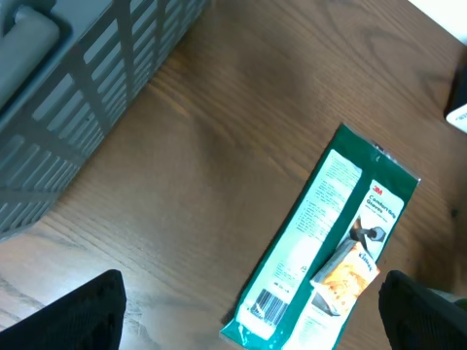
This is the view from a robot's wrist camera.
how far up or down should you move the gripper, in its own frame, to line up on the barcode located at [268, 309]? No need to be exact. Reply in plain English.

The up/down move of the end effector in its own frame that lines it up with the barcode located at [268, 309] is 22 centimetres down.

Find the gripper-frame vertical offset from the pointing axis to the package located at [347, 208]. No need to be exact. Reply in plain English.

For the arm to point straight at the package located at [347, 208], its up/down shift in the gripper's own frame is 14 centimetres down.

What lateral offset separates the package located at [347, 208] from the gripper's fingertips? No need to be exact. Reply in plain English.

Laterally, the package located at [347, 208] lies away from the gripper tips by 12 centimetres right.

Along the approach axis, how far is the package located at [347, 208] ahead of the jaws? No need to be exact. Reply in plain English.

The package located at [347, 208] lies ahead of the gripper tips, along the gripper axis, by 27 centimetres.

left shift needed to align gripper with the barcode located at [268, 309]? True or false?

False.

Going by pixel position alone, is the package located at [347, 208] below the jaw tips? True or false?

False.

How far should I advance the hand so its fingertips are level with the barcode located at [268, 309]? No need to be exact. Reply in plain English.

The gripper's remaining advance to be level with the barcode located at [268, 309] is 19 centimetres.

